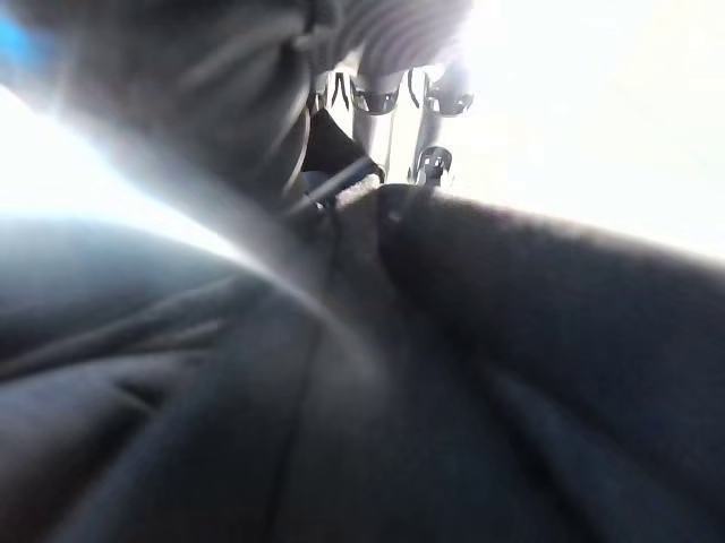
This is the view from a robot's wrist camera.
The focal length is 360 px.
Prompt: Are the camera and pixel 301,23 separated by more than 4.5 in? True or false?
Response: false

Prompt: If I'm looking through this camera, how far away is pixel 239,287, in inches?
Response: 2.6

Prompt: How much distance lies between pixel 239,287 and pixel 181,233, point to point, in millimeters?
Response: 23

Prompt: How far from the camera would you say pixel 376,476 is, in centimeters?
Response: 4.0

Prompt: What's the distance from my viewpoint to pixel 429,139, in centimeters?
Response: 17.7

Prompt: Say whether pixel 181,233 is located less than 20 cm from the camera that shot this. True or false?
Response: true

